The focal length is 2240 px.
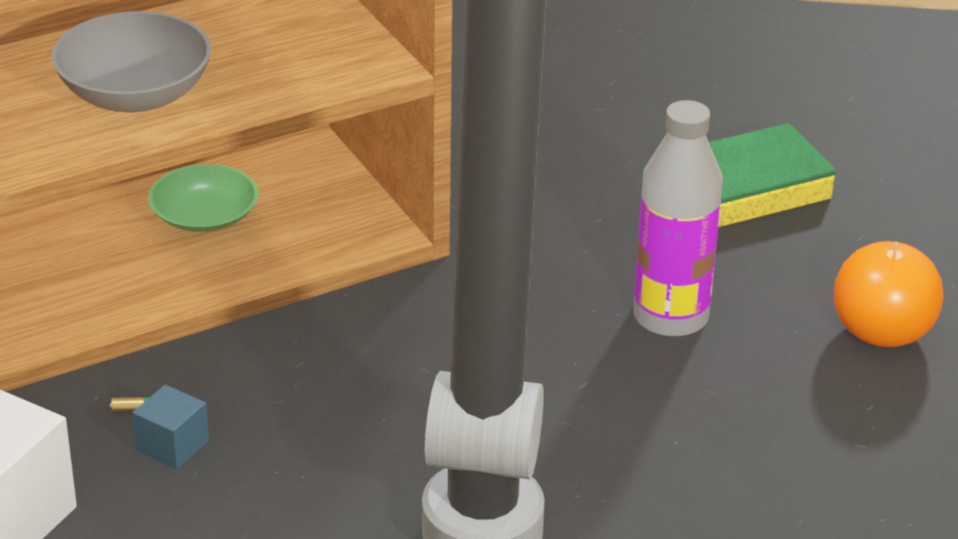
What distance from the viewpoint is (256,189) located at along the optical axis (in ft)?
5.667

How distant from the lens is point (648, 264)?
1.615 meters

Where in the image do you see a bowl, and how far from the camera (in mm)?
(132, 60), 1615 mm

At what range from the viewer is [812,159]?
5.838ft

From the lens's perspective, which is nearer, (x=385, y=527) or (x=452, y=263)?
(x=385, y=527)

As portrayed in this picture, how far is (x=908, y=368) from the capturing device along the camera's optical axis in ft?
5.302

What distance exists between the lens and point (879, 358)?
1625 millimetres

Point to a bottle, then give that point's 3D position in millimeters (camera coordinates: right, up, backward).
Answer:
[678,226], at (141, 30, -1583)

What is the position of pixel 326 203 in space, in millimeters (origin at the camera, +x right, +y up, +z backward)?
(-119, 52, -1746)

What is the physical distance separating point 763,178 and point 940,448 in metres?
0.301

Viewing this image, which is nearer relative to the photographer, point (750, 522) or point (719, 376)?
point (750, 522)

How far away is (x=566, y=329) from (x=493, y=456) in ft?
0.900

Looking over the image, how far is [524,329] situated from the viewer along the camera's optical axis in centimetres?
136.8

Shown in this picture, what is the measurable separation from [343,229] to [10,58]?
281mm

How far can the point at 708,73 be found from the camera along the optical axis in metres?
1.934

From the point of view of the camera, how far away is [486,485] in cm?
141.4

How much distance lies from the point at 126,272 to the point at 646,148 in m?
0.446

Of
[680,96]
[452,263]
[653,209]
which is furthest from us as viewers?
[680,96]

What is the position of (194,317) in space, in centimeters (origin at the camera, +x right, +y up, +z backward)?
(-20.7, -3.5, -162.8)
